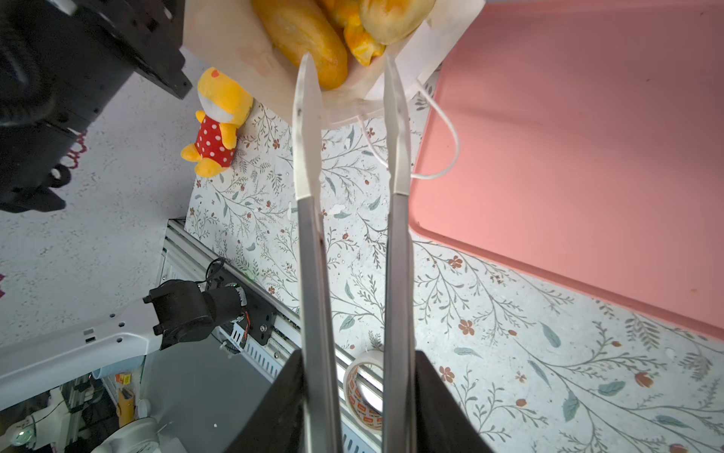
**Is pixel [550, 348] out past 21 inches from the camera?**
no

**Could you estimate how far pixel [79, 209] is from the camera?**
Maybe 19.7 inches.

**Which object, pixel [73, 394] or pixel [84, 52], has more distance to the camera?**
My answer is pixel [73, 394].

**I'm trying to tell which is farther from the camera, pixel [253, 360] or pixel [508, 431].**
Pixel [253, 360] lies farther out.

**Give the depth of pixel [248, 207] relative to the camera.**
Its depth is about 19.8 inches.

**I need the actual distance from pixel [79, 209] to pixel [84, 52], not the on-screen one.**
21.1 inches

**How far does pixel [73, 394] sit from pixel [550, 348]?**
That's roughly 54.8 inches.

